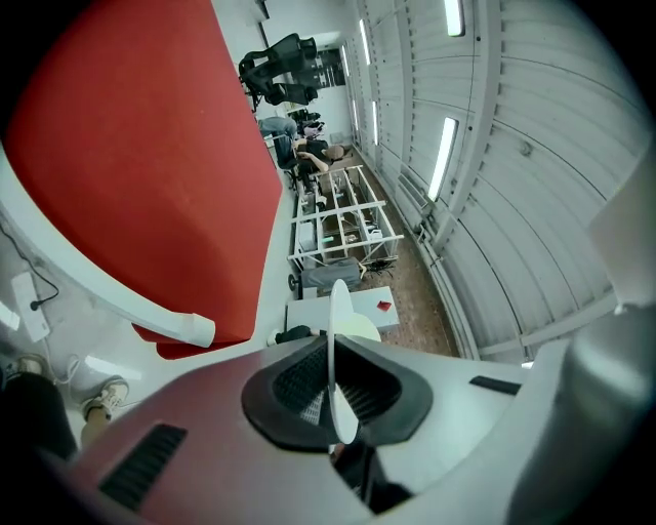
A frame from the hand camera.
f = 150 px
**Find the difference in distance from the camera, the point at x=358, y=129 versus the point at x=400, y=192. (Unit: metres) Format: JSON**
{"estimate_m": 0.97}

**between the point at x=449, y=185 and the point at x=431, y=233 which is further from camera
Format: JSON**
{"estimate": "point at x=431, y=233"}

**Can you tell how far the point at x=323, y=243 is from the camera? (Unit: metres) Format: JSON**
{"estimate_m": 2.42}

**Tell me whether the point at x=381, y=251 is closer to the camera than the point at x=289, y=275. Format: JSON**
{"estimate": false}

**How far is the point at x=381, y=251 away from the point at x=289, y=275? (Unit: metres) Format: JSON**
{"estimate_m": 1.61}

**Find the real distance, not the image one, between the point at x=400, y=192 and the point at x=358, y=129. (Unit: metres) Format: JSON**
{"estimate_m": 2.79}

